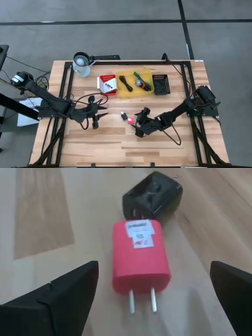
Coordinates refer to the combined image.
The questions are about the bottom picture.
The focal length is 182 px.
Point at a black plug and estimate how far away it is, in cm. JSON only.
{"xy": [153, 195], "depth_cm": 13.4}
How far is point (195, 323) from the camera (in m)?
0.12
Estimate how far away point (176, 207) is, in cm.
15.2
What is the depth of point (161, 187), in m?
0.14
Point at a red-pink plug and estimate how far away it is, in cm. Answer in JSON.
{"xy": [141, 255], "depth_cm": 10.3}
